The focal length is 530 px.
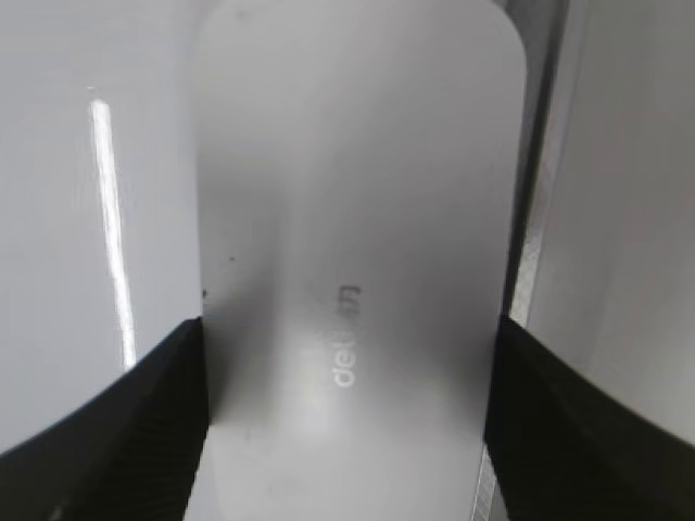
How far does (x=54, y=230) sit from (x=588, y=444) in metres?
0.164

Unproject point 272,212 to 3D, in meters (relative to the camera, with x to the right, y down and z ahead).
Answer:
(-0.016, -0.006, 0.107)

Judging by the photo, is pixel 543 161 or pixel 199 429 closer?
pixel 199 429

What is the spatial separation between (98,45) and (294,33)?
8.1 centimetres

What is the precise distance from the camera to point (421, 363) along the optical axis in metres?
0.113

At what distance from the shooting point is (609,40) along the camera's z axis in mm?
134

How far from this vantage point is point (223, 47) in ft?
0.328

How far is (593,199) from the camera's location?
0.479 feet

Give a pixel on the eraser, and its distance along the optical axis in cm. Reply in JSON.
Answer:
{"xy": [358, 216], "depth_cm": 10.6}

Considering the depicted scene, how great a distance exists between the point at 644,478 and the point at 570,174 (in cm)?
9.8

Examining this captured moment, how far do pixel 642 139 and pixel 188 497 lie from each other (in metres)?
0.136

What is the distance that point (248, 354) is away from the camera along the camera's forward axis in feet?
0.375

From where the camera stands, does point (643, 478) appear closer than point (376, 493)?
Yes

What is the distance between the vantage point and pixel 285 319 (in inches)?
4.38

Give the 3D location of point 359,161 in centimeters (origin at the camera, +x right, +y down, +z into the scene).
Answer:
(0.2, -1.6, 10.4)

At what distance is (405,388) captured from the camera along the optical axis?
11.5 centimetres

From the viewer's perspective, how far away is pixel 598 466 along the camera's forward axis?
0.066 m

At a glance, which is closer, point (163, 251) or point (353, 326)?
point (353, 326)
